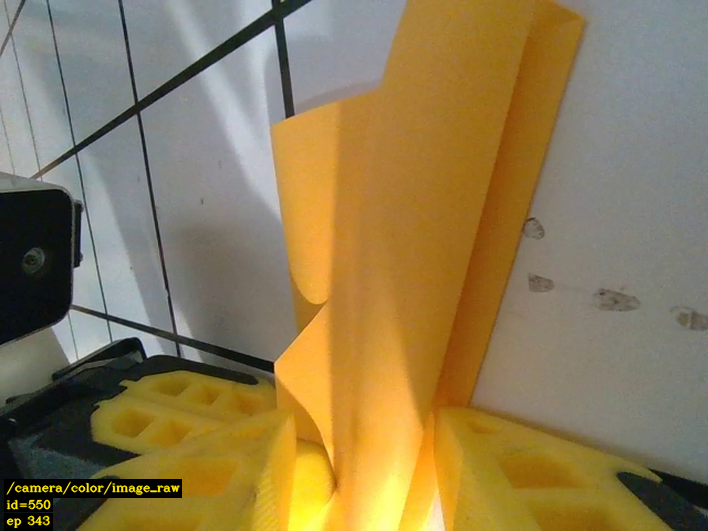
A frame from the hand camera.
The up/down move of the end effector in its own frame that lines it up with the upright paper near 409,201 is 4.9 cm up.
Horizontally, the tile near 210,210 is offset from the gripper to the left.
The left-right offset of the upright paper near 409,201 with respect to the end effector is 0.8 cm right.
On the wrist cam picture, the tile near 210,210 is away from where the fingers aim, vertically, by 2.2 cm up.
